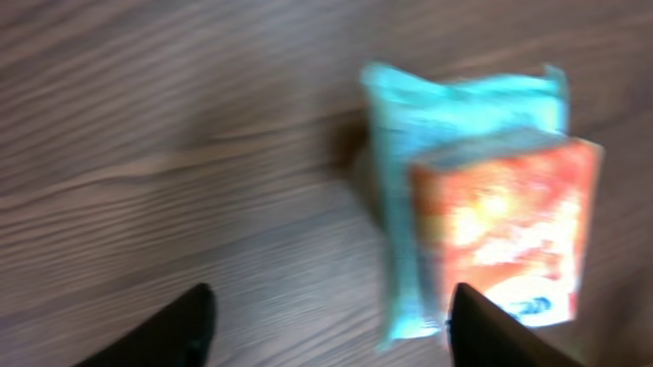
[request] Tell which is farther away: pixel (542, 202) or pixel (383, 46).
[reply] Pixel (383, 46)
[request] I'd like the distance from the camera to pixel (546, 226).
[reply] About 0.112 meters
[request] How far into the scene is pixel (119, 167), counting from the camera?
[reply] About 0.206 meters
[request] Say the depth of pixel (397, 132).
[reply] About 0.122 meters
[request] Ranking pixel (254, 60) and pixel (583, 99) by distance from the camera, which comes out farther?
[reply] Pixel (583, 99)
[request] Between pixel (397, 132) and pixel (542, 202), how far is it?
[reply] About 0.053 meters
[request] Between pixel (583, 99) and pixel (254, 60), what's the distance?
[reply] About 0.243 meters
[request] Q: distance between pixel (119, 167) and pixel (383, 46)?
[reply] About 0.183 meters
